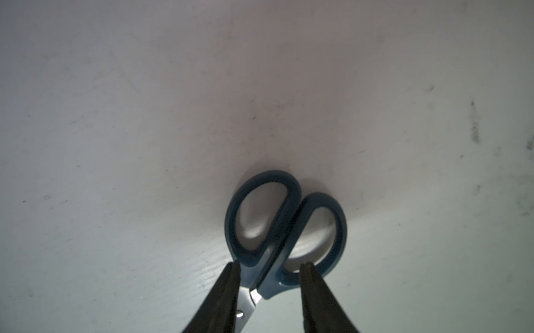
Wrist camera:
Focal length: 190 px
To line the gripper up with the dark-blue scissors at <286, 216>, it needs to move 1.1 cm to the right.
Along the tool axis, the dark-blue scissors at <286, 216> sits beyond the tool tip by 2.1 cm.
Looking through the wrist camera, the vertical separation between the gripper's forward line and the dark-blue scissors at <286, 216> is 1.6 cm up.
